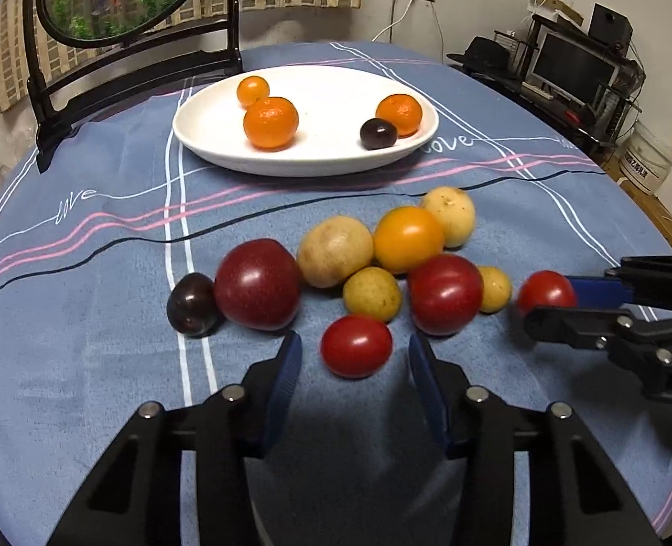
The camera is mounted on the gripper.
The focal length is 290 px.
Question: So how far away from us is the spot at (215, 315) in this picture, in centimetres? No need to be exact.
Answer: 13 cm

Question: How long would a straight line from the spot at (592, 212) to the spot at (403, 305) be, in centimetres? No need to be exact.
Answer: 25 cm

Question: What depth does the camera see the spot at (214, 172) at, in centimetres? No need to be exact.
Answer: 21 cm

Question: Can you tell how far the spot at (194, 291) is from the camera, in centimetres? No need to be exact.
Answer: 12 cm

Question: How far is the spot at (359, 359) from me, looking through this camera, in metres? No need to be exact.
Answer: 0.11 m

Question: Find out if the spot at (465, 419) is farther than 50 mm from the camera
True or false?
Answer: true

